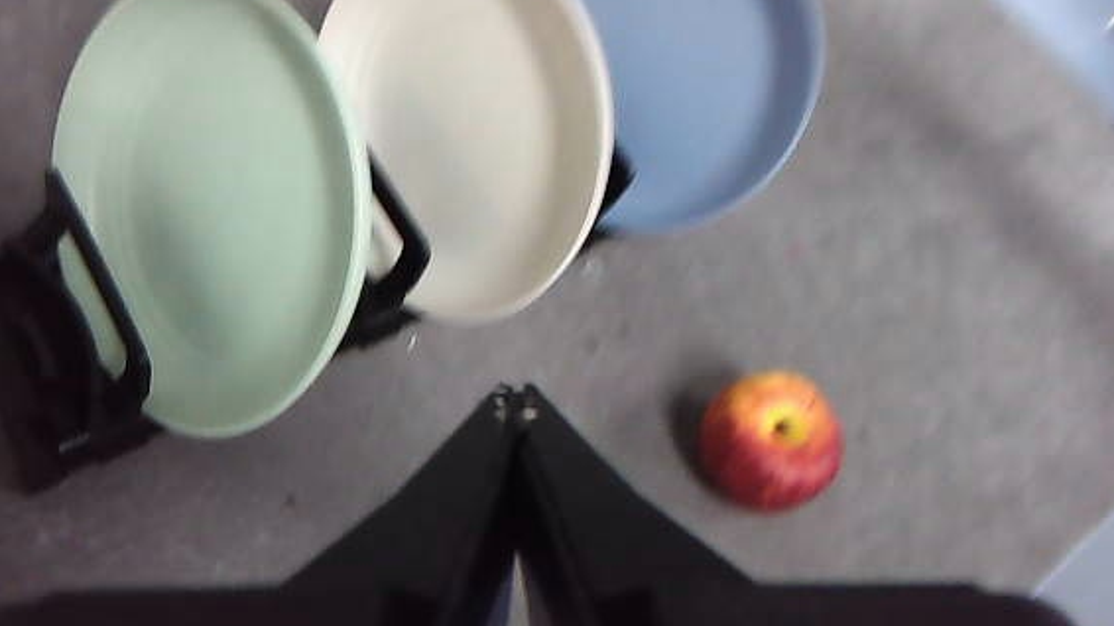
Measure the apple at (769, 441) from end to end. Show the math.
Actual size ≈ 7.7 cm
Endpoints: (706, 473), (831, 411)
Apparent size = √((831 − 706)² + (473 − 411)²) = 140 px
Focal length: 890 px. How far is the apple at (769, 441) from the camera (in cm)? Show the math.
Depth = focal length × actual size / apparent size = 890 × 7.7 / 140 = 49.0 cm
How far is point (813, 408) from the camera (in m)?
0.49
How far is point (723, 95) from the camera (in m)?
0.50
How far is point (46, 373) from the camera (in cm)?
40.5
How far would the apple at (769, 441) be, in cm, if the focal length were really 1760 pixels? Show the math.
Depth = focal length × actual size / apparent size = 1760 × 7.7 / 140 = 96.8 cm
